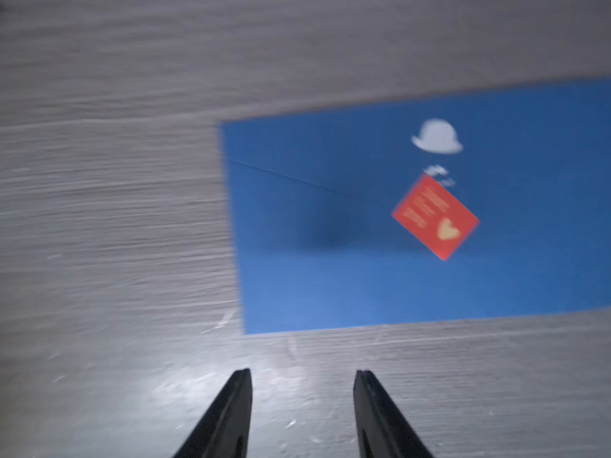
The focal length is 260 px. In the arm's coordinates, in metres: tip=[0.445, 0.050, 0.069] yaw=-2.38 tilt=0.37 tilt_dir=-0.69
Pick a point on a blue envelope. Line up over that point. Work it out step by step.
Blue envelope: pixel (311, 281)
Where the gripper would land: (317, 320)
Offset right in the picture ~ -0.003 m
Offset up in the picture ~ 0.021 m
Picture right, in the arm's axes = (cos(yaw), sin(yaw)) = (cos(-2.38), sin(-2.38)) = (-0.724, -0.690)
Picture up, in the arm's axes = (-sin(yaw), cos(yaw)) = (0.690, -0.724)
Move = offset right * picture right + offset up * picture up = -0.003 * (-0.724, -0.690) + 0.021 * (0.690, -0.724) = (0.017, -0.013) m
Target = tip + move = (0.445, 0.050) + (0.017, -0.013) = (0.462, 0.037) m
Length of the move = sqrt(0.017**2 + (-0.013)**2) = 0.021 m
Lined up already (within 0.02 m)? 0.021 >= 0.02, so no
